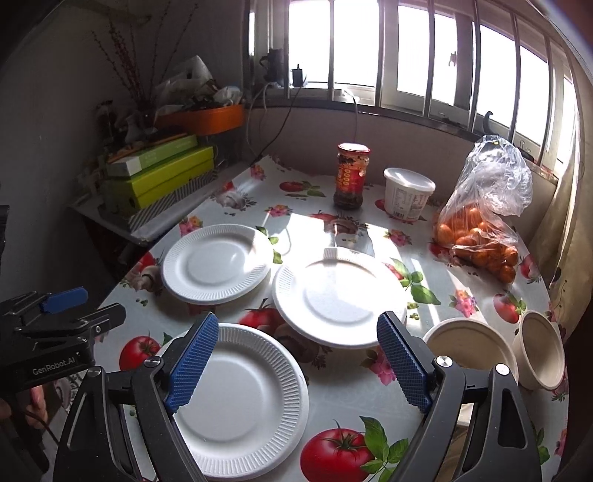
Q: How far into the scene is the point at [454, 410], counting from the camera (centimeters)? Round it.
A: 4 cm
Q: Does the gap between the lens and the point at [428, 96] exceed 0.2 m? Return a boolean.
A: True
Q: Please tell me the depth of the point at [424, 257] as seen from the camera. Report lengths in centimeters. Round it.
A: 36 cm
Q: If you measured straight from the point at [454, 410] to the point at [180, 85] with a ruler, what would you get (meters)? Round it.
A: 0.84 m
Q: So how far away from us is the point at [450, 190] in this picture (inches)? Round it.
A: 21 in
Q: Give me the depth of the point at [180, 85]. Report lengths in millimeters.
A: 504 mm
